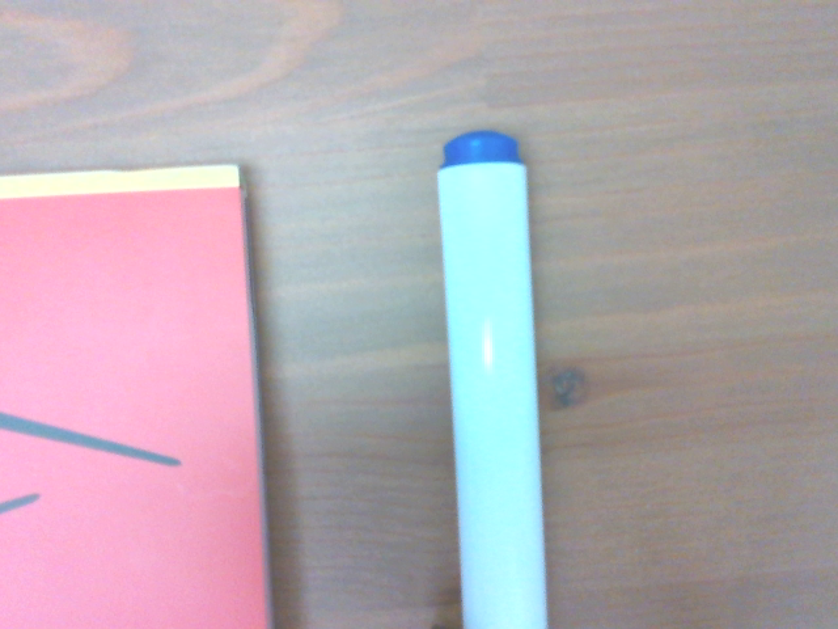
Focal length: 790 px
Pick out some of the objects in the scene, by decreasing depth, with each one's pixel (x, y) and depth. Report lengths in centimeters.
red notebook: [131, 490]; 13.6 cm
white marker: [482, 178]; 12.8 cm

